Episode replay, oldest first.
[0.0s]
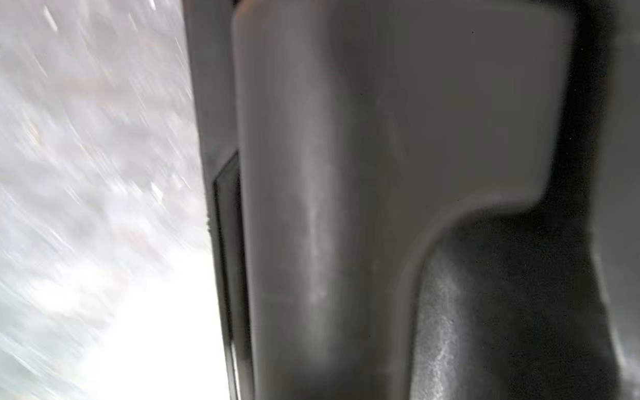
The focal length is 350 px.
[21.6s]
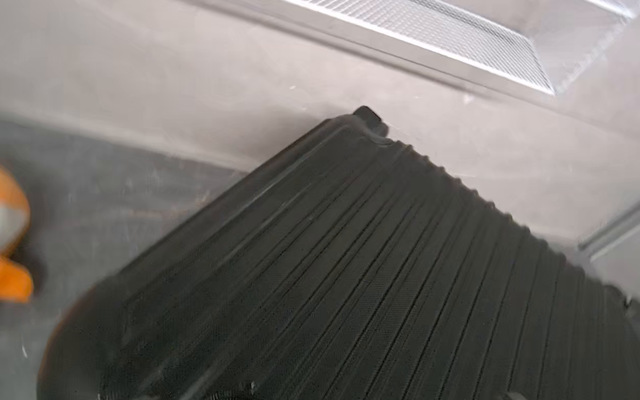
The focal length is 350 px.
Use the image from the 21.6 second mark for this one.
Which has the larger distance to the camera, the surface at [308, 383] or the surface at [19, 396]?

the surface at [19, 396]

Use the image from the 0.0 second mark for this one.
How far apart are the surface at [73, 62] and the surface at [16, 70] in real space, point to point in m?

about 0.029m

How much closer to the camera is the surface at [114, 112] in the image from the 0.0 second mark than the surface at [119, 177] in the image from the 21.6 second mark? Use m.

0.297m

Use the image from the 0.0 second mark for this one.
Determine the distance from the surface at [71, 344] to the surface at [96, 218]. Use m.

about 0.079m

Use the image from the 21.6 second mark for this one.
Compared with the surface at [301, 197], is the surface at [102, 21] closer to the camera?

nope

